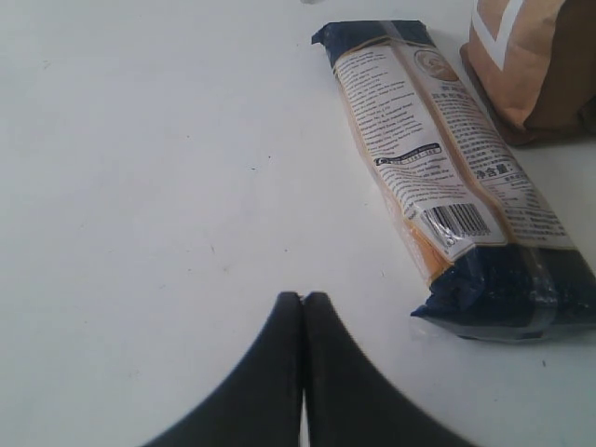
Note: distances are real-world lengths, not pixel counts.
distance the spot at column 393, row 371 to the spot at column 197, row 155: 7.7 inches
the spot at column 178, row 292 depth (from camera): 10.4 inches
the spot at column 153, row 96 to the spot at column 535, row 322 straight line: 12.4 inches
